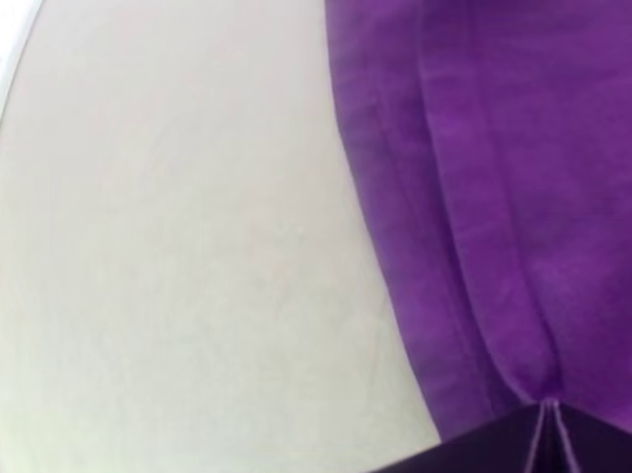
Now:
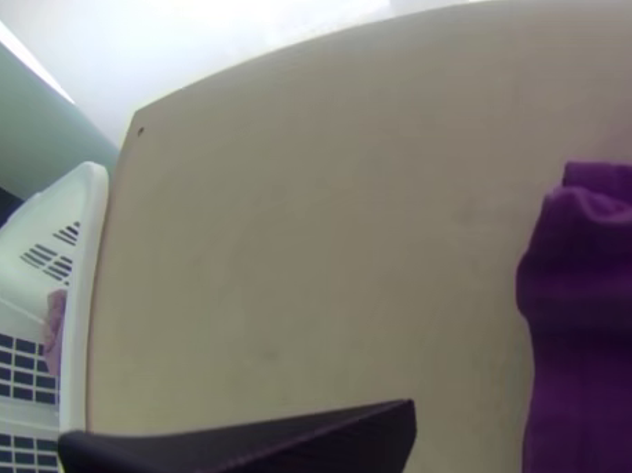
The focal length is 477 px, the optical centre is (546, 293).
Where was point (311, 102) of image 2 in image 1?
out of view
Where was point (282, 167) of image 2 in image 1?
out of view
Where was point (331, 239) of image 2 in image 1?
out of view
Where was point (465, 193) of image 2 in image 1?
out of view
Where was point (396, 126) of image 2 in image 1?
out of view
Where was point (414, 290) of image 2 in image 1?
out of view
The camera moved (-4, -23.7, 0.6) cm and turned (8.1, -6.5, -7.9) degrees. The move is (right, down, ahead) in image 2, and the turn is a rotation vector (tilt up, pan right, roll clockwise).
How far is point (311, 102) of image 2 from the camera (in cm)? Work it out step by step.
Same point in image 1: out of view, so can't triangulate
Depth ≈ 22.5 cm
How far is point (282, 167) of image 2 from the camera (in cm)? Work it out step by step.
Same point in image 1: out of view, so can't triangulate
Depth ≈ 21.6 cm
